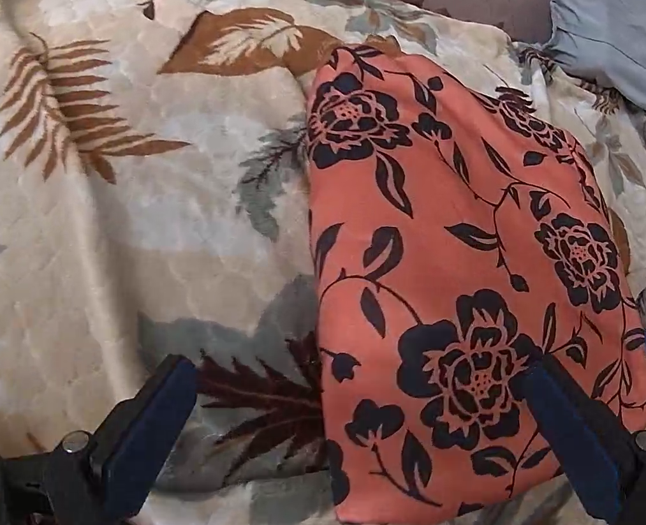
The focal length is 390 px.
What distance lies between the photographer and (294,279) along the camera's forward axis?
8.21 inches

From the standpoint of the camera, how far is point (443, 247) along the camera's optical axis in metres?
0.172

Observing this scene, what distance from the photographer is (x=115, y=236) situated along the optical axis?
0.184 metres

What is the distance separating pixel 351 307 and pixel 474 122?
0.561 ft

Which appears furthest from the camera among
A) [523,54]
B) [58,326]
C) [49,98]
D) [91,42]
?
[523,54]

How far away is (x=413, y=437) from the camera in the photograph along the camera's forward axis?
13.5 centimetres

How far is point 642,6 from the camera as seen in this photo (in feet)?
1.218

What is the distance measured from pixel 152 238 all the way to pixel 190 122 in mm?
88

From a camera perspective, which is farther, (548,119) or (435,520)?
(548,119)

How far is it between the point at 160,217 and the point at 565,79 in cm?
56.6

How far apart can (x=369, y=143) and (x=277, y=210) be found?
2.57 inches

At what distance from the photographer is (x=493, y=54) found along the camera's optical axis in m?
0.412

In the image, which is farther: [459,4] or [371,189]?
[459,4]

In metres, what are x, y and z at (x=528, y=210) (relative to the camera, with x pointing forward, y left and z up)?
(0.218, -0.127, 0.032)

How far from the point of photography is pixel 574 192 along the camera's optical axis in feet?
0.752

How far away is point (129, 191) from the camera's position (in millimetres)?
198

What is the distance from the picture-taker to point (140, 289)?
17.9cm

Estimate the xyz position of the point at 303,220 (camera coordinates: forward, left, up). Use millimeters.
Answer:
(225, 11, 24)

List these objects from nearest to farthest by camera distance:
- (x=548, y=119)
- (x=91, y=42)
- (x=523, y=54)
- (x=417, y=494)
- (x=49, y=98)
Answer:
(x=417, y=494) → (x=49, y=98) → (x=91, y=42) → (x=548, y=119) → (x=523, y=54)

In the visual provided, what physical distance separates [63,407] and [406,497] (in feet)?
0.491

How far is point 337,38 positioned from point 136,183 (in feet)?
0.775

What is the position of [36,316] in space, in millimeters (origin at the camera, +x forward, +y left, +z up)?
(152, 140, -27)

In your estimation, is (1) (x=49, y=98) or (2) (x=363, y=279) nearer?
(2) (x=363, y=279)
